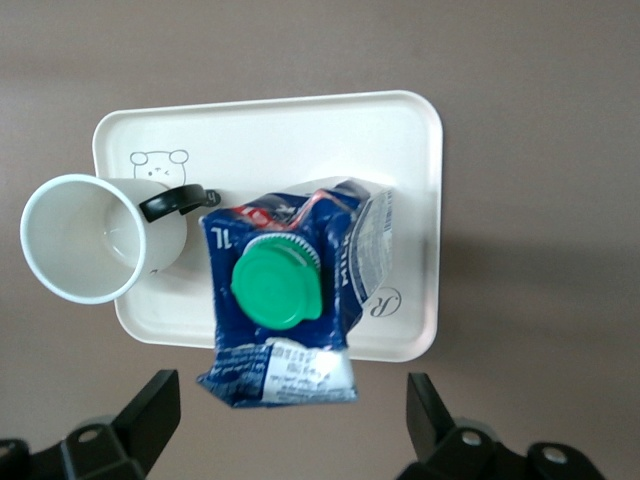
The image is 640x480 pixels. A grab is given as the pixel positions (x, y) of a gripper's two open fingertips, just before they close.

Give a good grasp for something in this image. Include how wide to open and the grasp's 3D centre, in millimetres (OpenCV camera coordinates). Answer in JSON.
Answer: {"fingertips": [[206, 279], [391, 297]], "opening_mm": 82, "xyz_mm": [-12, 20, 164]}

